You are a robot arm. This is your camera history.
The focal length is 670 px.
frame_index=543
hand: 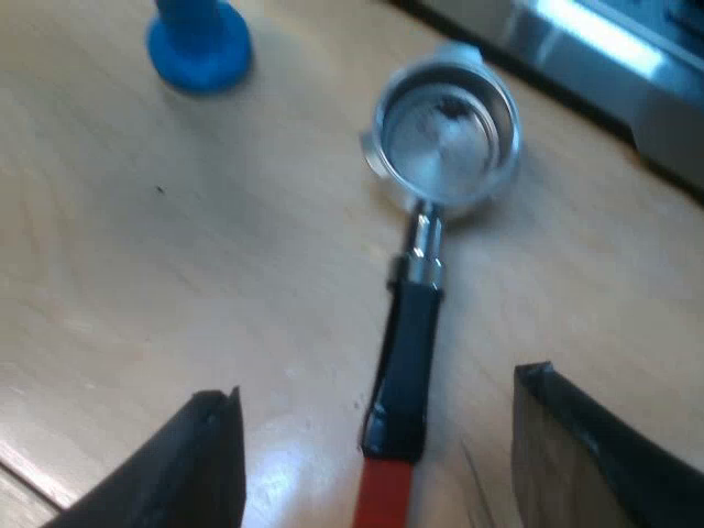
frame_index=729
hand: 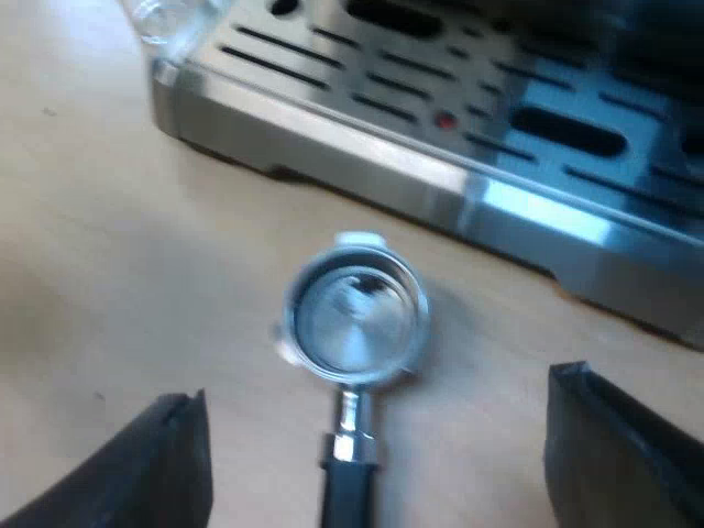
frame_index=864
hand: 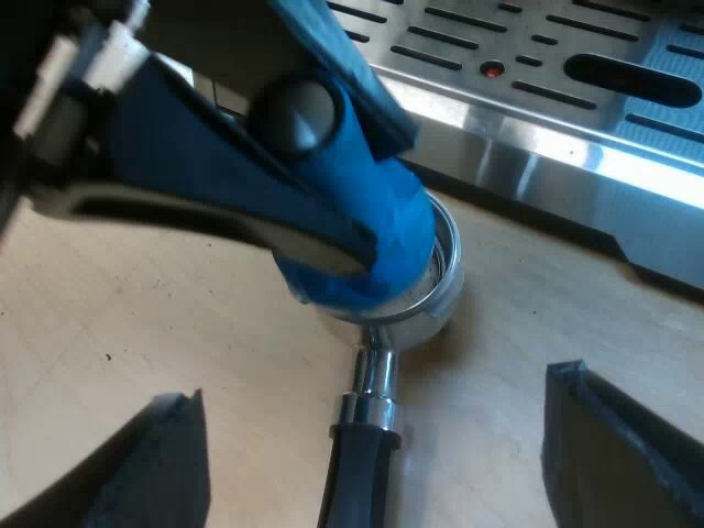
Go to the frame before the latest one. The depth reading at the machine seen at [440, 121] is 32 cm.
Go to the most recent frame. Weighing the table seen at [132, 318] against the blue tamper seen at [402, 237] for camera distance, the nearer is the blue tamper.
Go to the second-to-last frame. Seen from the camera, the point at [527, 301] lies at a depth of 34 cm.
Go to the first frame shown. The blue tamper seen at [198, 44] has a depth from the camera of 31 cm.
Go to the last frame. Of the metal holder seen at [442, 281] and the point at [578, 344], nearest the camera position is the metal holder seen at [442, 281].
